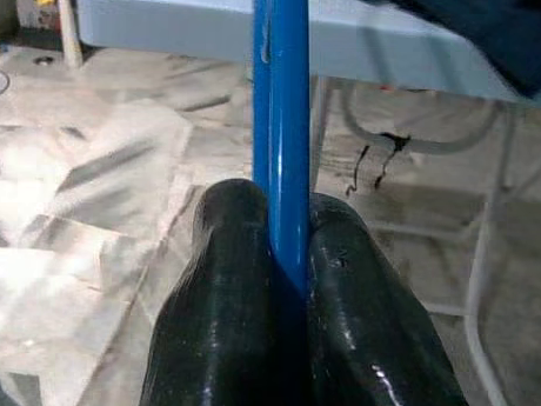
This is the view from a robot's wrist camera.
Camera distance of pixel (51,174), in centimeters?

It's roughly 129cm from the lens.

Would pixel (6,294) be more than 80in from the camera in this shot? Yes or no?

No

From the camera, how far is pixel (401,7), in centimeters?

About 35cm.

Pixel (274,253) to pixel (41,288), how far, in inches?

That's roughly 42in.

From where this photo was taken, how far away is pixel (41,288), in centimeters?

I'd estimate 100cm.

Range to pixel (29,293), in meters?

0.99m from the camera.

